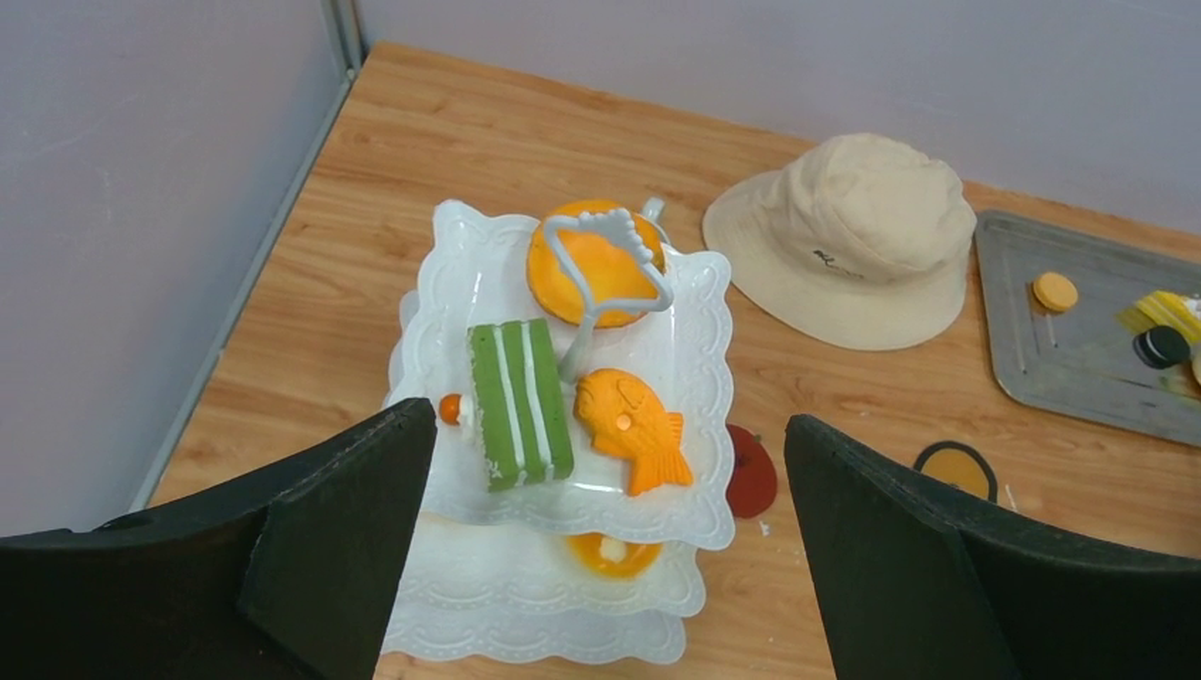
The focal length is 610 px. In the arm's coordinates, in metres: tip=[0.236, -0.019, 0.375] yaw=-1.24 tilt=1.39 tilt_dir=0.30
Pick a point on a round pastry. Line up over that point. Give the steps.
Round pastry: pixel (606, 265)
Going straight down, the gripper lands at: (566, 524)
Offset right in the picture ≈ 0.009 m
Offset up in the picture ≈ 0.105 m
Picture right, in the arm's axes = (cos(yaw), sin(yaw)) = (cos(-1.24), sin(-1.24)) = (0.325, -0.946)
Picture up, in the arm's axes = (-sin(yaw), cos(yaw)) = (0.946, 0.325)
Move = offset right × picture right + offset up × picture up = 0.009 × (0.325, -0.946) + 0.105 × (0.946, 0.325) = (0.102, 0.026) m
Goal = tip + move = (0.236, -0.019) + (0.102, 0.026) = (0.338, 0.007) m
Length of the move = √(0.102² + 0.026²) = 0.105 m
Already lined up (within 0.02 m)? 0.105 ≥ 0.02, so no
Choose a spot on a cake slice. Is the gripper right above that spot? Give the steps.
Cake slice: pixel (514, 364)
Going straight down, the gripper lands at: (566, 524)
Offset right in the picture ≈ -0.026 m
Offset up in the picture ≈ 0.057 m
Picture right, in the arm's axes = (cos(yaw), sin(yaw)) = (cos(-1.24), sin(-1.24)) = (0.325, -0.946)
Picture up, in the arm's axes = (-sin(yaw), cos(yaw)) = (0.946, 0.325)
Move = offset right × picture right + offset up × picture up = -0.026 × (0.325, -0.946) + 0.057 × (0.946, 0.325) = (0.045, 0.043) m
Goal = tip + move = (0.236, -0.019) + (0.045, 0.043) = (0.281, 0.024) m
Length of the move = √(0.045² + 0.043²) = 0.062 m
Lined up (within 0.02 m)? 0.062 ≥ 0.02, so no
